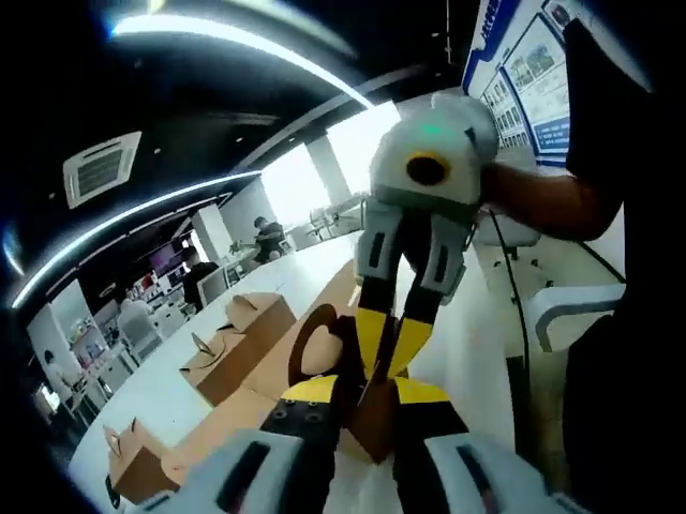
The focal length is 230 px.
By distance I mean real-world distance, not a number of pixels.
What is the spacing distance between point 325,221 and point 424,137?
14.830 ft

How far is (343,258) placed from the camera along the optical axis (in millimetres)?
697

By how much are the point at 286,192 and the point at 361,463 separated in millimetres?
5372

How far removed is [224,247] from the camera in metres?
5.152

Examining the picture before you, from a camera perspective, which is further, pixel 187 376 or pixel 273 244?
pixel 273 244

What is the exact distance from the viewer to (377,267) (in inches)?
6.04

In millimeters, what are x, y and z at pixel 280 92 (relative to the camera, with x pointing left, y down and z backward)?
(1118, -2585, -2258)

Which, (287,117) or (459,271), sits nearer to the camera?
(459,271)

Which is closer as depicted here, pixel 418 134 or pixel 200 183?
pixel 418 134

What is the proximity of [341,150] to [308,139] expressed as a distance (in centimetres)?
82.4

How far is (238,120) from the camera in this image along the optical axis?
2401 mm

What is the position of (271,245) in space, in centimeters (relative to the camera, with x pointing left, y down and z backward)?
(141.5, -47.1, -343.6)

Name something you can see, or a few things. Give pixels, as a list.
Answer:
- long white counter (161, 402)

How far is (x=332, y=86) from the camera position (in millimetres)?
2680

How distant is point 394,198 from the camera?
0.506ft

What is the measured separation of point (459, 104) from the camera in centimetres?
10.5

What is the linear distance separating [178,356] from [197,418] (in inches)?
15.42

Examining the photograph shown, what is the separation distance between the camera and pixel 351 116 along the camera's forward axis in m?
3.753
